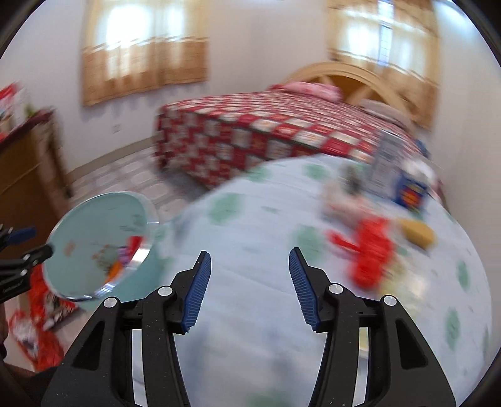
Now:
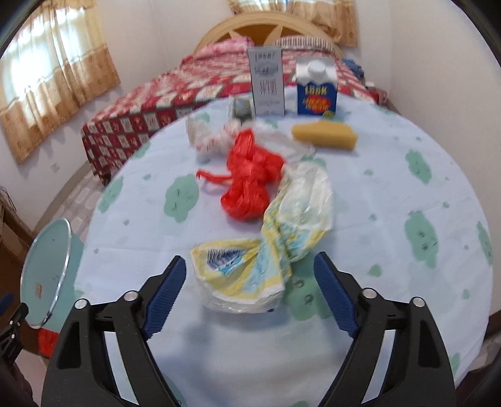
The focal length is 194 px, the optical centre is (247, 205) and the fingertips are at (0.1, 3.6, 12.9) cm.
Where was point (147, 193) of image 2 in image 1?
[273, 228]
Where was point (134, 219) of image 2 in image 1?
[261, 251]
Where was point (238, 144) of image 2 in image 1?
[375, 225]
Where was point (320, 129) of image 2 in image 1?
[417, 228]
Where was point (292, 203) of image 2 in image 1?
[399, 285]
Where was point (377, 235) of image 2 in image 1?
[430, 319]
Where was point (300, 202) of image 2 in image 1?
[403, 286]
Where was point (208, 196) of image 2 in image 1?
[333, 256]
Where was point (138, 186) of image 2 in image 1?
[262, 214]
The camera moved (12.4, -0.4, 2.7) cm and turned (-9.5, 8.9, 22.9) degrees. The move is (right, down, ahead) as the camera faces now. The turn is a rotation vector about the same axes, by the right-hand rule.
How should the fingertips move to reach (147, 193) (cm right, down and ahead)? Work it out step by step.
Same point in image 1: (273, 228)
Lens distortion: too large to triangulate
Depth by eye ≈ 22.2 cm
Right of the camera ≈ -12.7 cm
Down from the camera ≈ -1.5 cm
From the fingertips = (right, down, depth) - fingertips = (-12.7, -1.5, 22.2) - (0.1, 3.6, 12.9) = (-12.8, -5.1, 9.3) cm
Is that point where the fingertips would close? no
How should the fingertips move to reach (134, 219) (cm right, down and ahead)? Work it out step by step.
Same point in image 1: (261, 251)
Lens distortion: too large to triangulate
Depth by eye ≈ 19.4 cm
Right of the camera ≈ -12.9 cm
Down from the camera ≈ 1.6 cm
From the fingertips = (right, down, depth) - fingertips = (-12.9, 1.6, 19.4) - (0.1, 3.6, 12.9) = (-13.0, -2.0, 6.5) cm
Is that point where the fingertips would close? no
